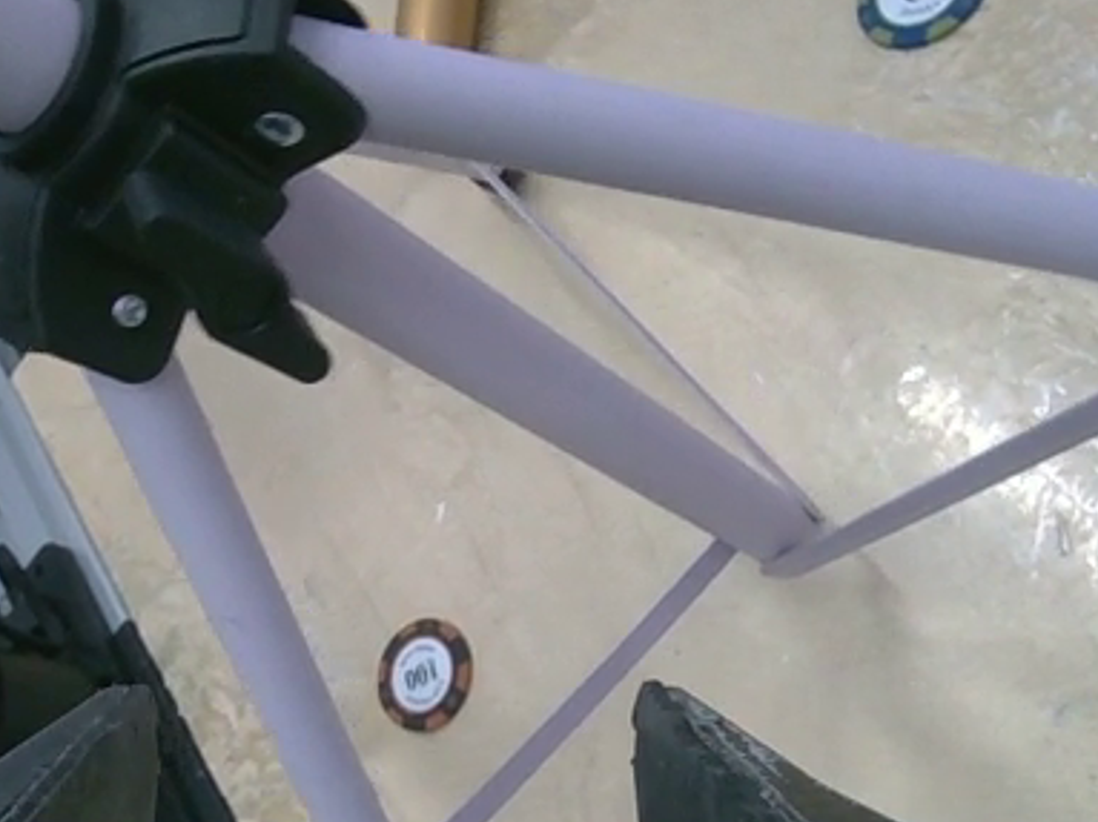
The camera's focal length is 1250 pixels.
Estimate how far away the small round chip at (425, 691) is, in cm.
43.9
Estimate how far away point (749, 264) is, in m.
0.40
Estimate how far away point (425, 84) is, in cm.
16.7
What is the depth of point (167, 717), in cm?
51.5
